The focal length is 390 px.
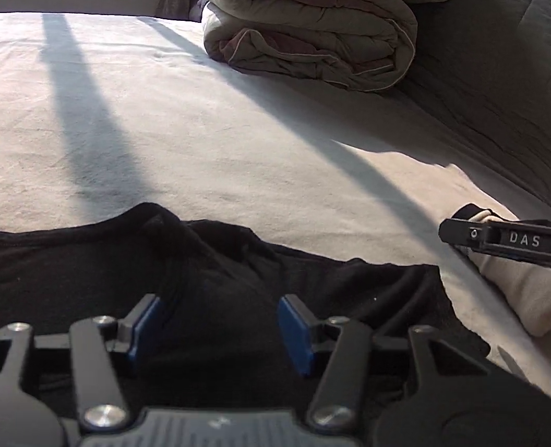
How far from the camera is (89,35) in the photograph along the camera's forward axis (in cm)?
76.5

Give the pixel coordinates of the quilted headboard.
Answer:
[537, 26]

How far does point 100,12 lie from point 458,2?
1.880 meters

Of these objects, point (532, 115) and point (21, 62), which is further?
point (532, 115)

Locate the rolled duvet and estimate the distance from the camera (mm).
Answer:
(307, 36), 801 mm

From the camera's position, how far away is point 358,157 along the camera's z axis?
52.3 centimetres

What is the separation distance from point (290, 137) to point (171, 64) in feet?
1.065

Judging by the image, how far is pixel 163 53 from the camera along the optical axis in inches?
29.12

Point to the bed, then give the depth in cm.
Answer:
[119, 115], 44.2 cm

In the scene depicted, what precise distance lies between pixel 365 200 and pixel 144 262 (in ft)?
0.856

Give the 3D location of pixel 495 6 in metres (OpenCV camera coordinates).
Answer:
(0.573, -0.523, 0.749)

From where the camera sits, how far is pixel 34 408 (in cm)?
5.6

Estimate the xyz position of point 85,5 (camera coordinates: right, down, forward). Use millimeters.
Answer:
(-1029, -1239, 1757)

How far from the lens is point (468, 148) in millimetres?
705

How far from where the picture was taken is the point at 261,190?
0.387 m

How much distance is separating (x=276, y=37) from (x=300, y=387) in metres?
0.755

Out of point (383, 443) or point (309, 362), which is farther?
point (309, 362)

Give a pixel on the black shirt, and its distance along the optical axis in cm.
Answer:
(14, 287), 20.3 cm

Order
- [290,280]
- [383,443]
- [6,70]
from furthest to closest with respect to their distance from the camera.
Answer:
[6,70] → [290,280] → [383,443]

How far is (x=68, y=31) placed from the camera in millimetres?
766

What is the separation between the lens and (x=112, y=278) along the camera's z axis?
0.238 meters
